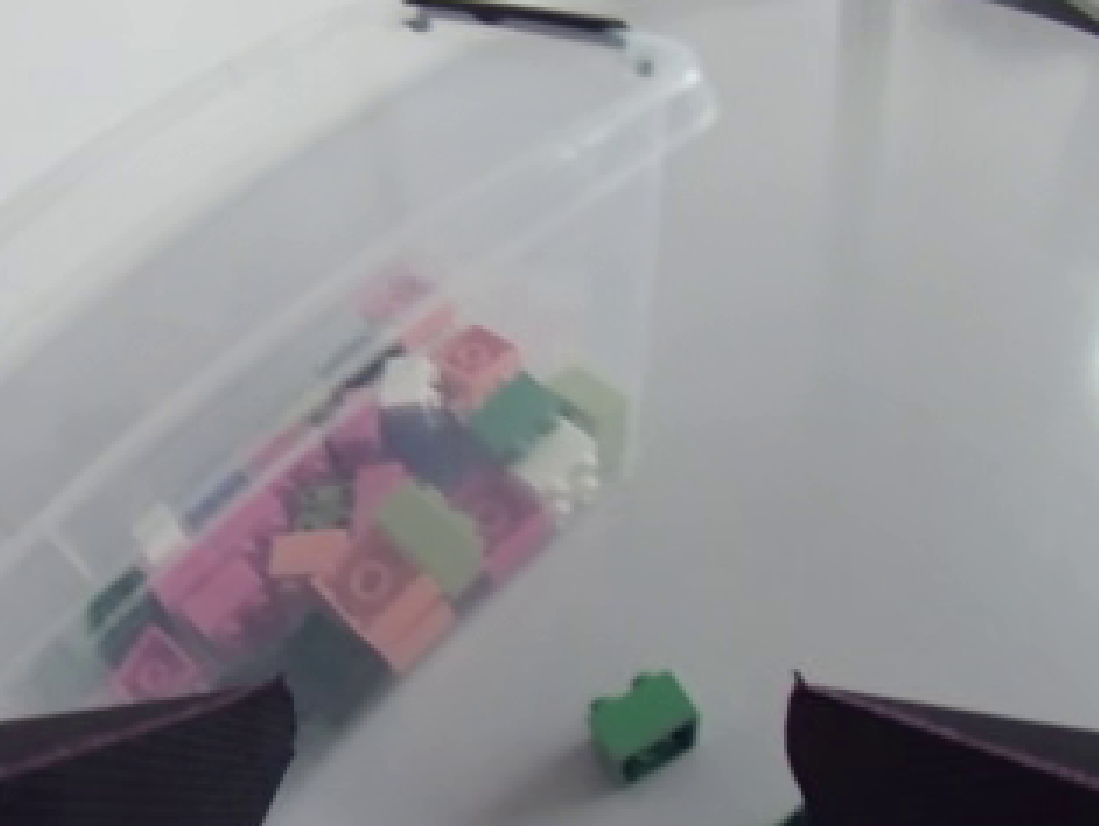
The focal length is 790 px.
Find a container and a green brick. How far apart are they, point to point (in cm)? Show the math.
Container: at (225, 418), depth ≈ 14.6 cm
Green brick: at (645, 726), depth ≈ 24.0 cm
Difference in the image plane ≈ 12.9 cm
Depth difference = 24.0 - 14.6 = 9.4 cm
Total distance = √(difference in the image plane² + depth difference²) = √(12.9² + 9.4²) = 16.0 cm
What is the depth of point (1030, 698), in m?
0.250
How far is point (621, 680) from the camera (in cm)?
28.4
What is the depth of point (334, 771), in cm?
27.6
